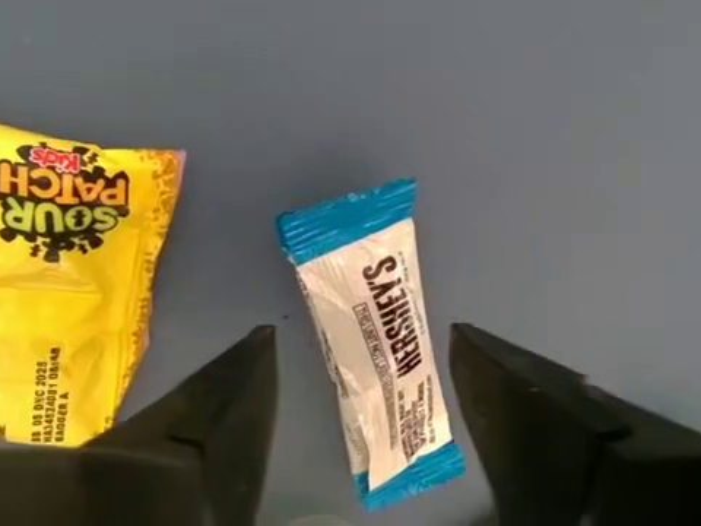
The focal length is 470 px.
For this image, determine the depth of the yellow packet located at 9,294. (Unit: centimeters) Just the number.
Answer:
8.7
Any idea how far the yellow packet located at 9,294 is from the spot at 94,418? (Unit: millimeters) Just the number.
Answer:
36
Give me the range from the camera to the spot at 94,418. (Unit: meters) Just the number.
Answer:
0.106
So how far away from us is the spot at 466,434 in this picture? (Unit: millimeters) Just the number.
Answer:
154
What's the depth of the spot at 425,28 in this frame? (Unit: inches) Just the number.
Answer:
4.3
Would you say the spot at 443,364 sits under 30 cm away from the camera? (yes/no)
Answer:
Yes
